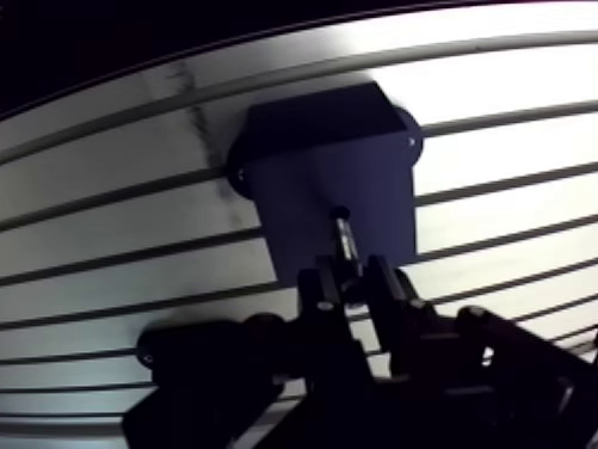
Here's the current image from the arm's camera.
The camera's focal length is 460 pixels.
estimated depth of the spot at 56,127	25cm
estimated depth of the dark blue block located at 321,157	20cm
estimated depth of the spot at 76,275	32cm
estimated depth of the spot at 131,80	24cm
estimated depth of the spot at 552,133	27cm
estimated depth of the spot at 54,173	27cm
